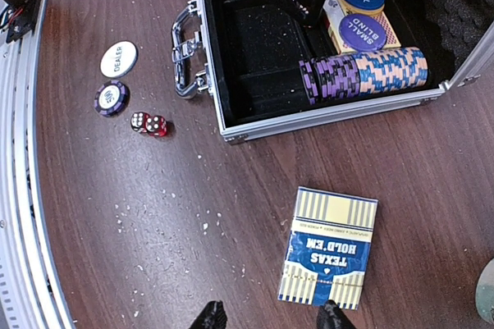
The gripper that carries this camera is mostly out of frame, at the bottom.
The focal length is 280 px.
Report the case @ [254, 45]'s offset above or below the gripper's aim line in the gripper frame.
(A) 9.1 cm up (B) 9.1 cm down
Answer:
A
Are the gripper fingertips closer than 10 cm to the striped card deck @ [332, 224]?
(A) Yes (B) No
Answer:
B
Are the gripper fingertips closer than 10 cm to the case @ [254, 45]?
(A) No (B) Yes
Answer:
A
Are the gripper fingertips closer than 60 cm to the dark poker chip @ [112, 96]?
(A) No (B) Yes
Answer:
B
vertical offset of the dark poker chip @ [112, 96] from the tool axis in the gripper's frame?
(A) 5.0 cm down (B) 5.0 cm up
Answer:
B
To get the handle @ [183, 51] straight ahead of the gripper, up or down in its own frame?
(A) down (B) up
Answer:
B
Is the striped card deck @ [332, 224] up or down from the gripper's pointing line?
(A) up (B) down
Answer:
B
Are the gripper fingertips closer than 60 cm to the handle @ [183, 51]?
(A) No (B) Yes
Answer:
B
